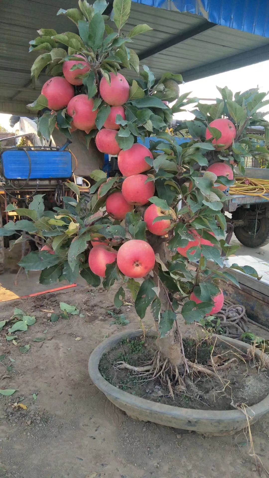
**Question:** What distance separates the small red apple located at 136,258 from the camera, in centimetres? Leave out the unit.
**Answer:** 81

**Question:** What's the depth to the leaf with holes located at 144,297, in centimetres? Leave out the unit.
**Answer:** 93

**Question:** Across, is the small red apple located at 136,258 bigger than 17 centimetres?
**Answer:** Nope.

